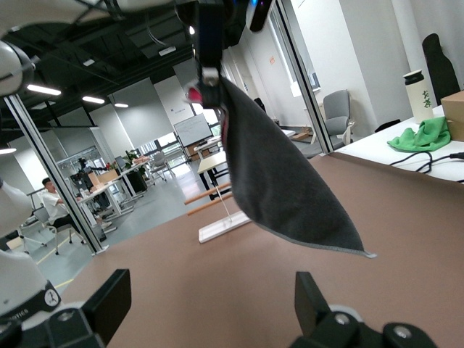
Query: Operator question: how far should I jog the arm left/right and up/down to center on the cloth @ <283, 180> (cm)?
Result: 6.5 to the right, then 3.7 up
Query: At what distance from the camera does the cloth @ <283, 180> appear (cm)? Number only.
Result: 30.1
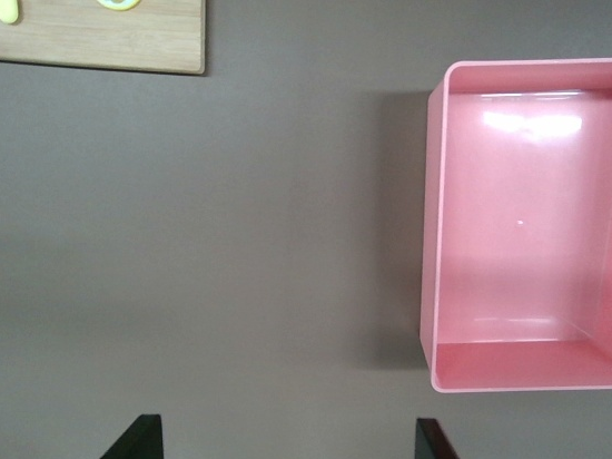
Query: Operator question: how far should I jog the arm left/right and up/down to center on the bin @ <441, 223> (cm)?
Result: 12.7 to the right, then 7.4 up
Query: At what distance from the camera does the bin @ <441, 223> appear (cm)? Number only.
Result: 40.8
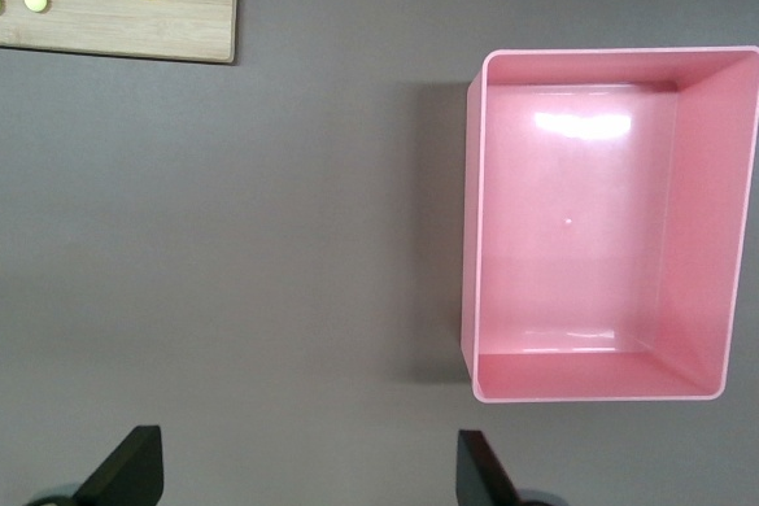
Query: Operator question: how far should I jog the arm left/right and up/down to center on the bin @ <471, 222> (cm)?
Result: 13.6 to the right, then 5.4 up
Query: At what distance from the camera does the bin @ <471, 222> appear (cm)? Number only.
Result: 49.4
